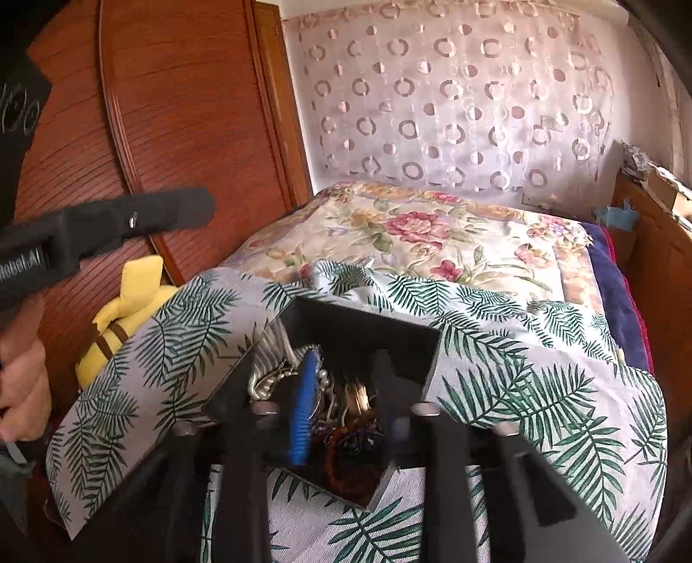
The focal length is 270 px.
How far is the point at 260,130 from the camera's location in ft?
3.303

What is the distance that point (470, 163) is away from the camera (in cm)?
156.5

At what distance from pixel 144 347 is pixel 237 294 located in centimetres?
16.1

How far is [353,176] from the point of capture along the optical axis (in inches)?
80.84

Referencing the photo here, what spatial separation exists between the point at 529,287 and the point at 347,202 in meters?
0.859

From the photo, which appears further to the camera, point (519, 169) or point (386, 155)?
point (386, 155)

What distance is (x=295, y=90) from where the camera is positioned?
1711mm

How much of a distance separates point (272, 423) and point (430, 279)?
0.675 meters

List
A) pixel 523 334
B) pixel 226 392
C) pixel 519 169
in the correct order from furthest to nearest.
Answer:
pixel 519 169 → pixel 523 334 → pixel 226 392

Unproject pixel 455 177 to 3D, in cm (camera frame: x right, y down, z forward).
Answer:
(79.9, -83.0, 168.9)

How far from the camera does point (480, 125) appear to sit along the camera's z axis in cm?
135.4

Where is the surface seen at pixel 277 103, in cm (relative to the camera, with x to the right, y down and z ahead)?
(-32.5, -90.4, 101.9)

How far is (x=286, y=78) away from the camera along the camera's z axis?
61.74 inches

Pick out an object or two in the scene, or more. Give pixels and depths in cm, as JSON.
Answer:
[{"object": "palm-leaf cloth", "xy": [541, 390], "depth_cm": 17.3}, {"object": "wooden wardrobe", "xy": [173, 108], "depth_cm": 61.6}, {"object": "yellow plush toy", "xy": [130, 295], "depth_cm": 47.5}]

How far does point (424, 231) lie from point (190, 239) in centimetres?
88.0

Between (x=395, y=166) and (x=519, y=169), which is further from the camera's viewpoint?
(x=395, y=166)

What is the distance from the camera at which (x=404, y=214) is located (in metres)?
1.095

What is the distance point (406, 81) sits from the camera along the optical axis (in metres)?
1.366
